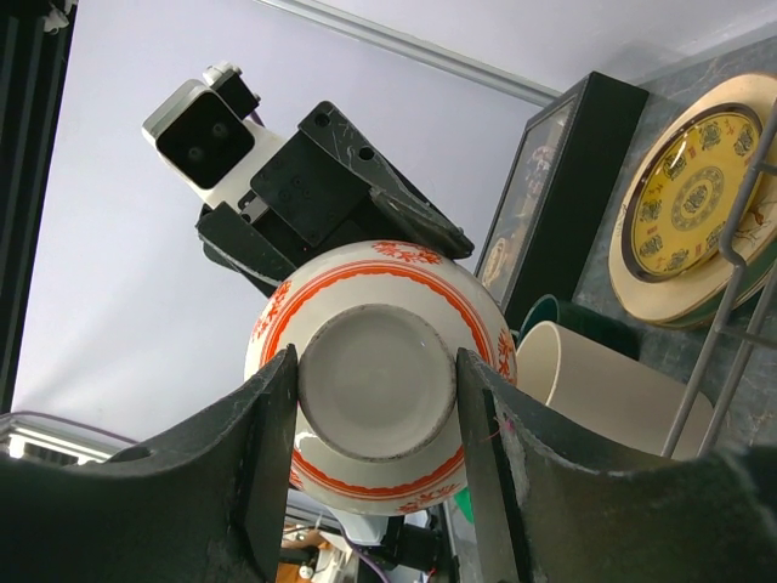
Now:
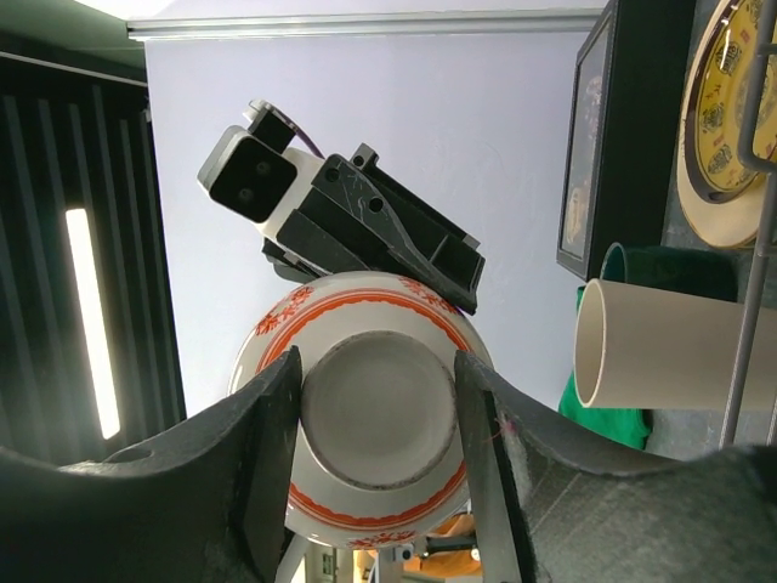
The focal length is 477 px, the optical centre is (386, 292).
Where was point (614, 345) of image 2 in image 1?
[563, 384]
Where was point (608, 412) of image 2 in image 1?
hidden
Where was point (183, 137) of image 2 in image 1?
[109, 64]
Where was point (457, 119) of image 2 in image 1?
[405, 143]
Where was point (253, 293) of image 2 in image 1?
[143, 255]
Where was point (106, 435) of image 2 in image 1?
out of view
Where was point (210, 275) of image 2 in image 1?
[98, 222]
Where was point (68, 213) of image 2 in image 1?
out of view
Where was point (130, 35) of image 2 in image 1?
out of view
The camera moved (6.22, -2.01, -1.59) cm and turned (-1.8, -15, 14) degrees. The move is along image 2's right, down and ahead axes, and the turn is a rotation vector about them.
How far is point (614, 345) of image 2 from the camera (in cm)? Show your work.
Same point in image 1: (563, 384)
Lens distortion: small
Corrected for the turn = (563, 384) rotated by (1.8, 15, -14) degrees = (741, 313)
Disparity in x = 741 − 614 = 127 px
Pixels from centre = 741 − 386 = 355 px
Depth = (focal length × move right − pixels from centre × move ahead) ÷ disparity = (477 × 6.22 − 355 × (-1.59)) ÷ 127 = (2966.94 − (-564.45)) ÷ 127 = 3531.39 ÷ 127 = 27.8 cm
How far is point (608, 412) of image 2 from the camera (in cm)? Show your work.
Same point in image 1: hidden, so can't triangulate
Depth by eye ≈ 61.4 cm
